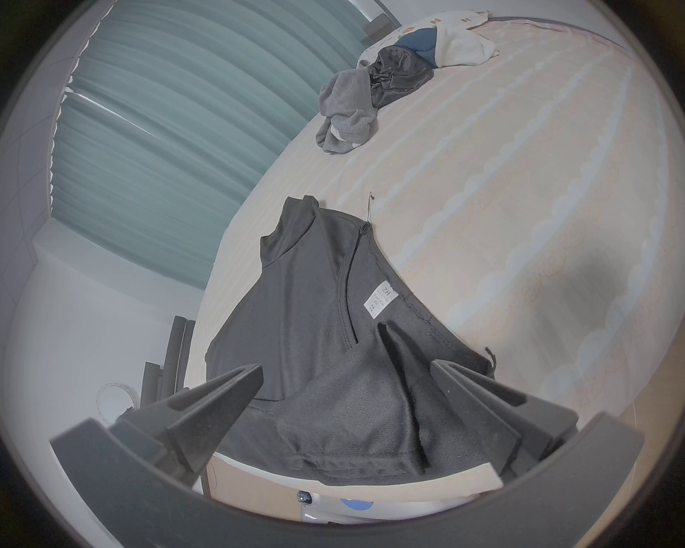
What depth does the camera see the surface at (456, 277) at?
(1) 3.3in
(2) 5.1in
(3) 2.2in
2

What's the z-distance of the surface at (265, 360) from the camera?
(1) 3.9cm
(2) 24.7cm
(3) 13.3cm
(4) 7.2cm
2

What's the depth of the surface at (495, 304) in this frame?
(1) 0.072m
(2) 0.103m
2

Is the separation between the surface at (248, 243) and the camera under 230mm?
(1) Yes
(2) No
2

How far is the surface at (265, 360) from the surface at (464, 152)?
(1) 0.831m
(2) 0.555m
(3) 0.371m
3

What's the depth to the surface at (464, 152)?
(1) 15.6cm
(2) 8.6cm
1

